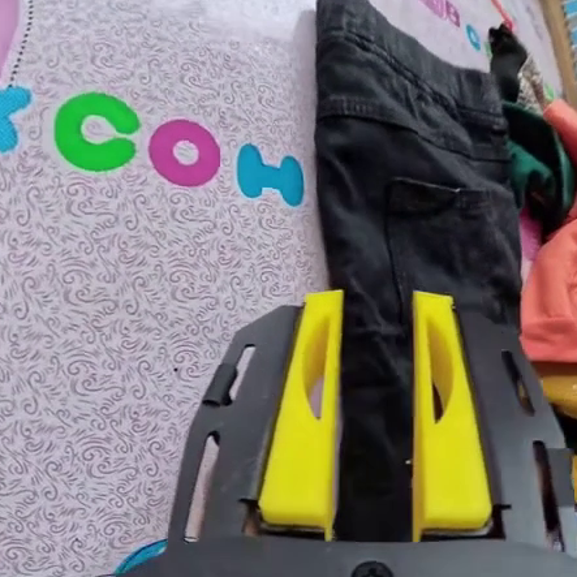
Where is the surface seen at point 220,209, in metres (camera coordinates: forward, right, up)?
(0.190, -0.036, 0.041)

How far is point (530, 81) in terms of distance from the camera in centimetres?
39.2

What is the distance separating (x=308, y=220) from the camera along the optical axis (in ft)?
0.725

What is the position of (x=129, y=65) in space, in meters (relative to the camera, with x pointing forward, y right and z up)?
(0.162, -0.085, 0.112)

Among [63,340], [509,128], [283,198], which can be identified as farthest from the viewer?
[509,128]

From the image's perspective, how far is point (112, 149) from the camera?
0.159 meters

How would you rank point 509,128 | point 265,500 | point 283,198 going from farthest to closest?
point 509,128 > point 283,198 > point 265,500

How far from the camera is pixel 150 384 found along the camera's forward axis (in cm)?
16.6

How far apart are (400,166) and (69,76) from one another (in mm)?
196

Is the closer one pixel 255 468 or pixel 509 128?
pixel 255 468

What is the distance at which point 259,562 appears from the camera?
0.049m

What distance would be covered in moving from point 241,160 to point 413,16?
10.77 inches

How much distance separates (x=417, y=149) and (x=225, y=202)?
0.130 metres

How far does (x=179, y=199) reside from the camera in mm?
178

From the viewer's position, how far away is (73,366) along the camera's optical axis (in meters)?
0.146

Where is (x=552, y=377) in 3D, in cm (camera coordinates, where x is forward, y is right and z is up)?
(32.9, 29.1, -9.9)

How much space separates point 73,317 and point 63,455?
0.060 m

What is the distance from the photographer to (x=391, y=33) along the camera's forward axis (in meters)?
0.240

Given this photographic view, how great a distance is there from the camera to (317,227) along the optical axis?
224 mm

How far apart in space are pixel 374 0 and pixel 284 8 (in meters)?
0.114

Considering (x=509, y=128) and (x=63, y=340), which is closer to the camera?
(x=63, y=340)

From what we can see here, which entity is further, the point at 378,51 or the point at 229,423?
the point at 378,51

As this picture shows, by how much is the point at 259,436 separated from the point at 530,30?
1000 mm
